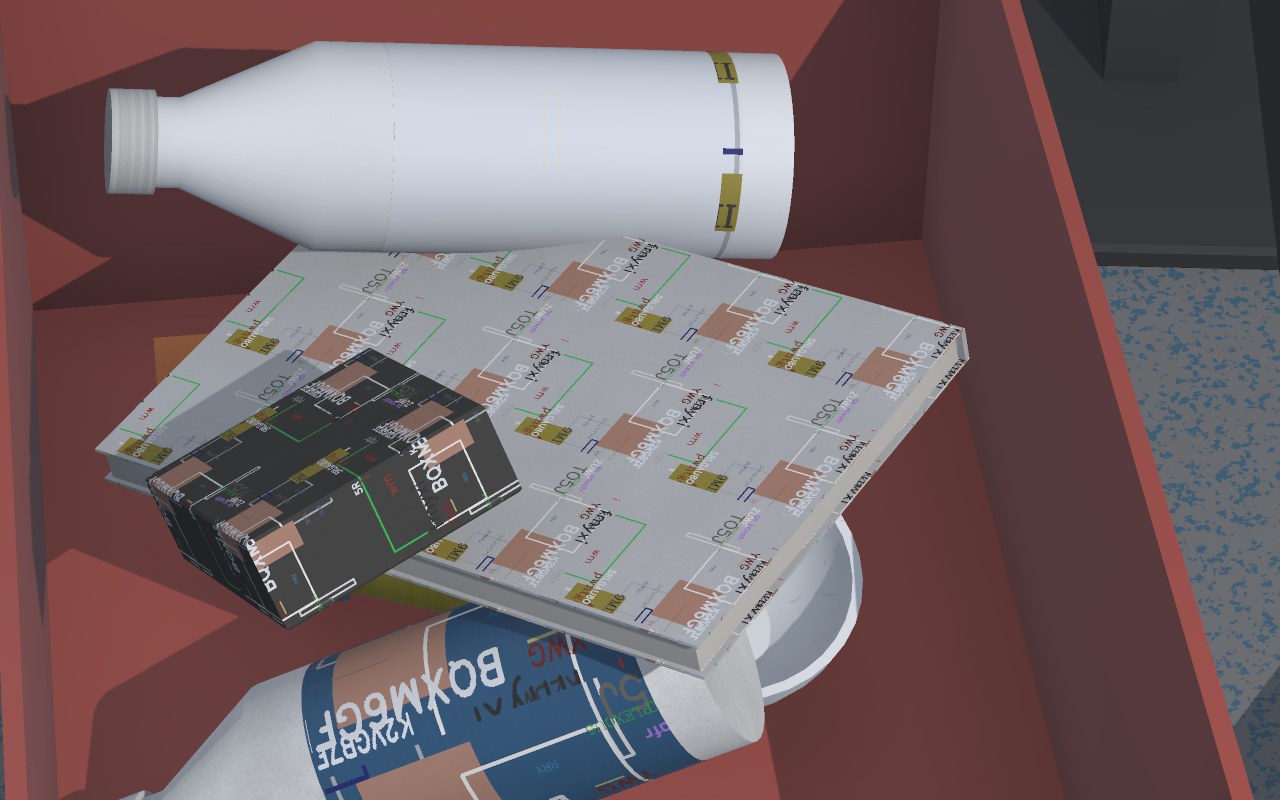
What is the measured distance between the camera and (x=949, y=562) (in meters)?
1.382

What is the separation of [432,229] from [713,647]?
17.8 centimetres

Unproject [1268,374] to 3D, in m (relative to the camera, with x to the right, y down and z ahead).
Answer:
(0.200, -0.008, 1.446)

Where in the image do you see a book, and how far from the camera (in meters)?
(599, 416), 1.245 meters

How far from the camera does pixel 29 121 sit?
139.9 centimetres

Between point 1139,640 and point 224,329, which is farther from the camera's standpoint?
point 224,329

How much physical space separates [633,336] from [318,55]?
122 millimetres

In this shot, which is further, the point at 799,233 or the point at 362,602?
the point at 799,233

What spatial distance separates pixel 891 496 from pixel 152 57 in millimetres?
264

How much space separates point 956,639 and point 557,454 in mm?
180

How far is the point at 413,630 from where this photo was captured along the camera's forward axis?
1244mm

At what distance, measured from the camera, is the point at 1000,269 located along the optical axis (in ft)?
4.423

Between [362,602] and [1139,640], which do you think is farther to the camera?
[362,602]

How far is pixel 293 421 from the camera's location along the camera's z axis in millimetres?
1217

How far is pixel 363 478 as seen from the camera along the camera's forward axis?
1165mm

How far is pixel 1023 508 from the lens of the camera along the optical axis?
1.343 m

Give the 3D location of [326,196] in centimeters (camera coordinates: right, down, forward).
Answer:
(-8.8, -5.7, 128.0)

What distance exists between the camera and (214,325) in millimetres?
1451
